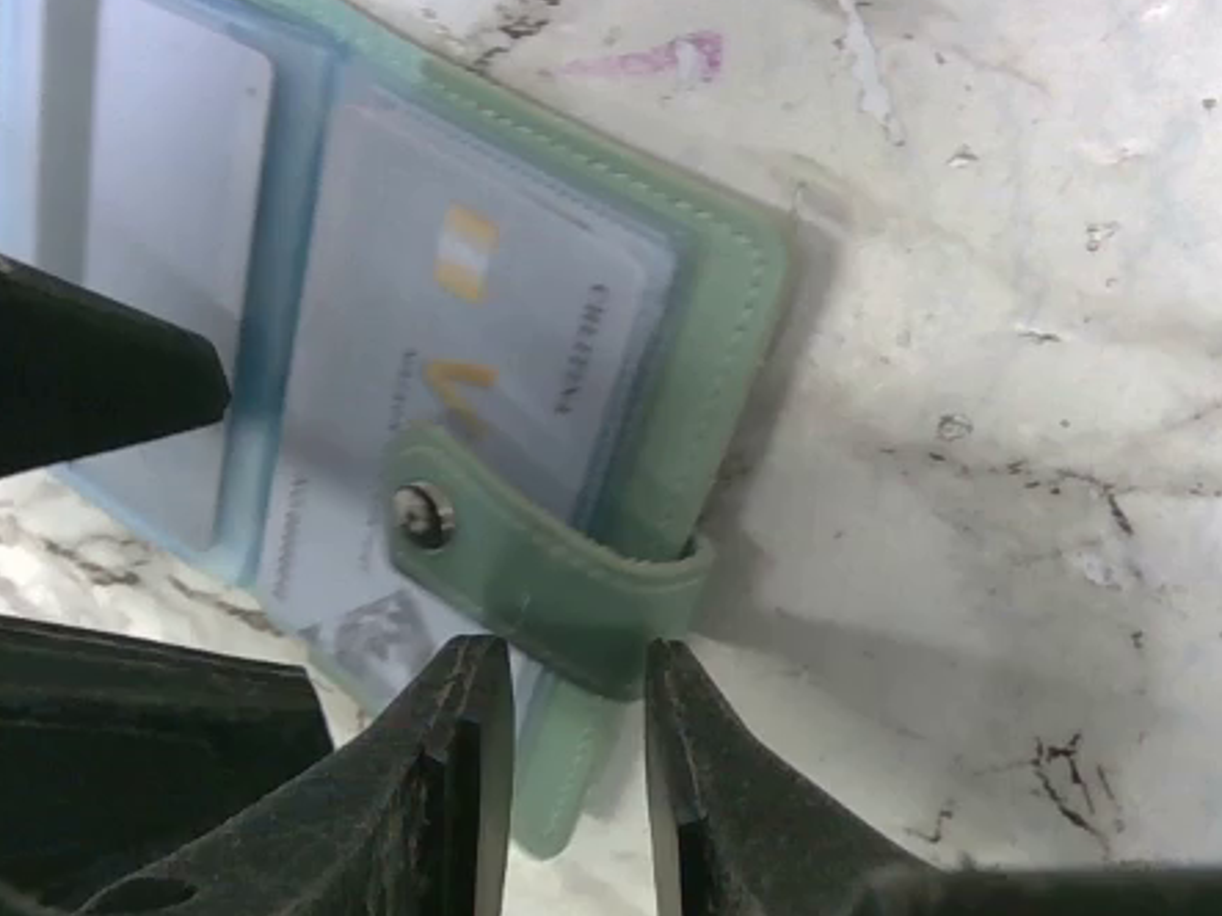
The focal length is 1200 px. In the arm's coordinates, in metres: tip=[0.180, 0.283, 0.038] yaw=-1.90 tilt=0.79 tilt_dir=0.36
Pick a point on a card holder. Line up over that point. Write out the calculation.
Card holder: at (475, 293)
Spot straight below the gripper: (588, 657)
Error right in the image ≈ -0.021 m
Error up in the image ≈ 0.043 m
Image right, in the arm's axes = (cos(yaw), sin(yaw)) = (cos(-1.90), sin(-1.90)) = (-0.323, -0.946)
Image up, in the arm's axes = (-sin(yaw), cos(yaw)) = (0.946, -0.323)
Move = error right · image right + error up · image up = -0.021 · (-0.323, -0.946) + 0.043 · (0.946, -0.323) = (0.047, 0.006) m
New position = tip + move = (0.180, 0.283) + (0.047, 0.006) = (0.227, 0.289) m
Distance to move = √(0.047² + 0.006²) = 0.047 m
Lined up to begin with (within 0.02 m)? 0.047 ≥ 0.02, so no
